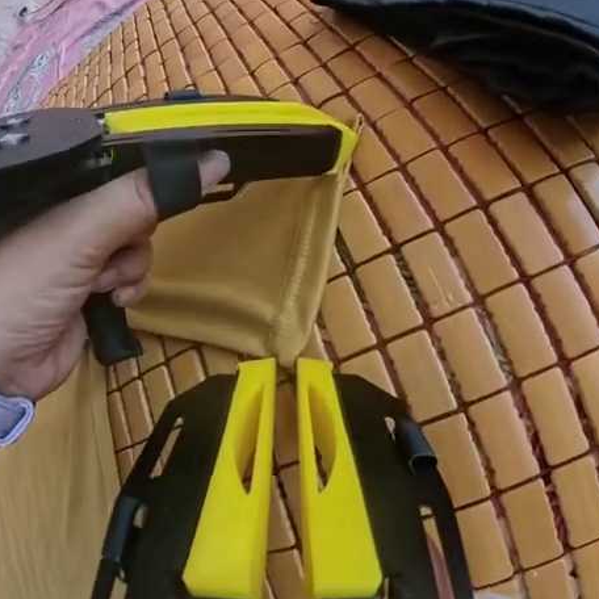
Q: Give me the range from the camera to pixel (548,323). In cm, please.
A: 13.5 centimetres from the camera.
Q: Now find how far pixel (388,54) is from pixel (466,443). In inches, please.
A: roughly 9.0 inches
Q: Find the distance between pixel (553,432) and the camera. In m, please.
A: Around 0.122 metres.
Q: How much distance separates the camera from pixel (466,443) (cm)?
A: Around 13.5 centimetres.
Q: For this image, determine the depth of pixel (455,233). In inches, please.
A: It's roughly 6.4 inches from the lens.
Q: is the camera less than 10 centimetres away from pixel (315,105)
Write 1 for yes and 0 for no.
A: 0
